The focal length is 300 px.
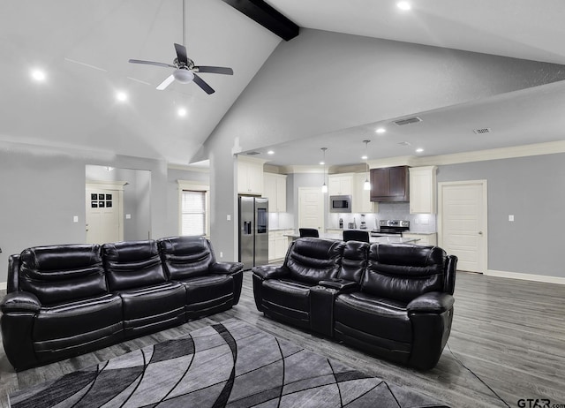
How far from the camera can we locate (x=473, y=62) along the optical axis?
3.44 meters

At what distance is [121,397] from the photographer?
226 cm

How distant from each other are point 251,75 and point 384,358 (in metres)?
5.49

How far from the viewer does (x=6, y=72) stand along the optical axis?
14.3 feet

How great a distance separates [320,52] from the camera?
16.4 ft

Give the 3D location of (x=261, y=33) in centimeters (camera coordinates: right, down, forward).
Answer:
(-37, -305, 543)

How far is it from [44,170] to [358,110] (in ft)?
19.4

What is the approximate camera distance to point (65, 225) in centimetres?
611

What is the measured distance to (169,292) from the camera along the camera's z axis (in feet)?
11.7

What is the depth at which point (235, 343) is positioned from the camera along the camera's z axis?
10.3 feet

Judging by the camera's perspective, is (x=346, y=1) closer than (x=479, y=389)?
No

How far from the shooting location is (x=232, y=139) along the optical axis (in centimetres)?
664

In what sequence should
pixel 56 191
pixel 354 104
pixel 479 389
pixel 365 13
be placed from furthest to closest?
pixel 56 191 → pixel 354 104 → pixel 365 13 → pixel 479 389

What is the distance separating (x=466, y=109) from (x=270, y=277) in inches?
132

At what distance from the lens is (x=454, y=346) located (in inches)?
122

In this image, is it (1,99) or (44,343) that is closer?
(44,343)

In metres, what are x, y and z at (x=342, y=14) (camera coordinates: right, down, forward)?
(0.76, -2.38, 3.82)

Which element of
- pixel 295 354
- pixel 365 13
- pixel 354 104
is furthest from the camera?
pixel 354 104

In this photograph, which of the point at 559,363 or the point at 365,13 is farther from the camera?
the point at 365,13

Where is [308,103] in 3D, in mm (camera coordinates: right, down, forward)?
(441, -1698, 5152)

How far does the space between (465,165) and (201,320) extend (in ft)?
21.3

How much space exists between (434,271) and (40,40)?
19.0 feet

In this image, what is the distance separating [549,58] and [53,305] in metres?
5.48
